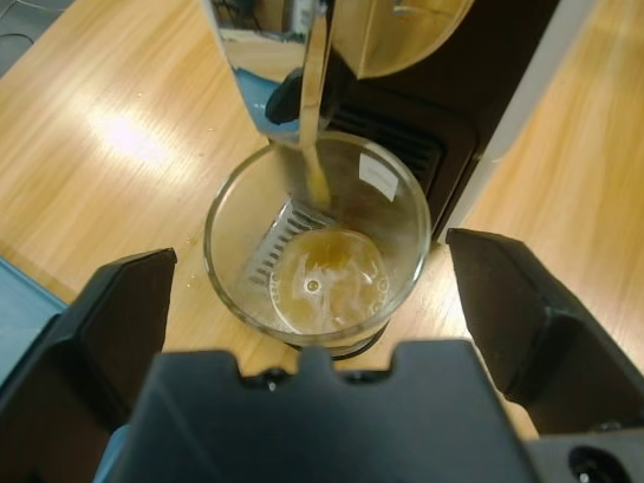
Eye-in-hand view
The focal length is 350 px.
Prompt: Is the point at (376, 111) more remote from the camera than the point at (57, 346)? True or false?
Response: True

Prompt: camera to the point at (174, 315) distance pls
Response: 21.7 cm

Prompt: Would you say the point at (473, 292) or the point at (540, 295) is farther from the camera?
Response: The point at (473, 292)

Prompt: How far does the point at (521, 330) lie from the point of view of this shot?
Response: 8.2 cm

